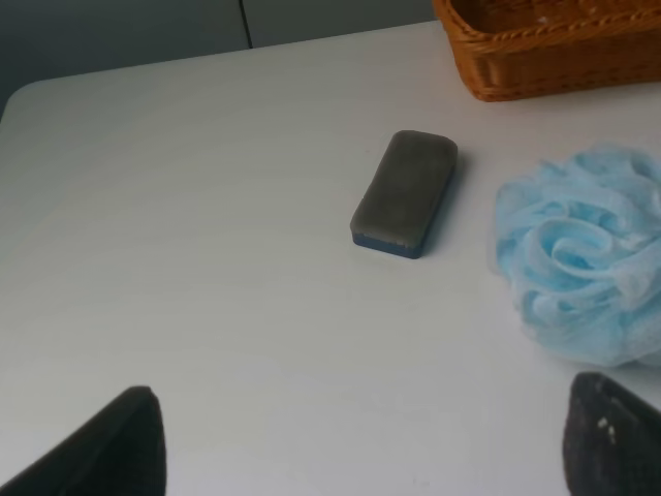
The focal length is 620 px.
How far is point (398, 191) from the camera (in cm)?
48.7
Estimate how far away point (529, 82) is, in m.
0.543
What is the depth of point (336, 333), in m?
0.442
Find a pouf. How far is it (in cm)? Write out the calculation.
Position in the image: (579, 259)
Opposite edges: (577, 153), (577, 360)
Size in the image = 360 − 153 = 207 px
True size ≈ 12.2 cm
Distance from the camera = focal length × true size ÷ size in the image = 620 × 12.2 ÷ 207 = 36.5 cm
